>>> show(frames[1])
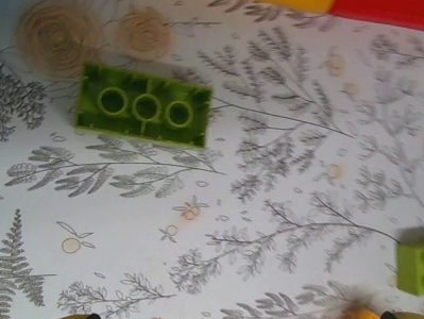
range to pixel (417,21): 244mm
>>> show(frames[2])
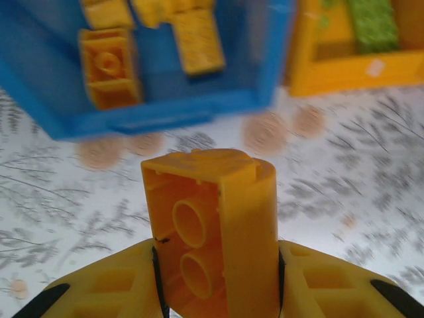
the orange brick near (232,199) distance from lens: 60mm
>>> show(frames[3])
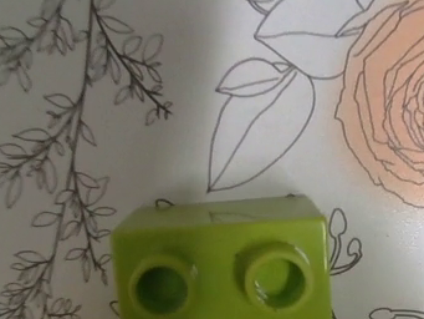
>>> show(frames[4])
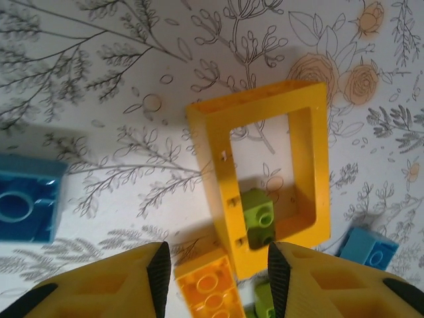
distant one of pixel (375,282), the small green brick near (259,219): The small green brick near (259,219)
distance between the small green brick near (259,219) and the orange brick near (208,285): 51mm
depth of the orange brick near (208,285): 153mm
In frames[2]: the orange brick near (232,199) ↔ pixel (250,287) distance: 25mm
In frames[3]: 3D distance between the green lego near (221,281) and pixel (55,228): 36mm
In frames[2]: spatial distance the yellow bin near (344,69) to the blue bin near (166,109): 136mm
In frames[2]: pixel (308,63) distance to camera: 180mm
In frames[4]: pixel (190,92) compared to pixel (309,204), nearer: Pixel (190,92)
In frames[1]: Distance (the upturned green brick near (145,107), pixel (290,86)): 94mm
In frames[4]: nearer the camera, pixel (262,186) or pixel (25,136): Pixel (25,136)
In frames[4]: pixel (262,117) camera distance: 117mm
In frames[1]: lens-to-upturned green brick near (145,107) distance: 207mm
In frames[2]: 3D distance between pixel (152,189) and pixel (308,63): 154mm
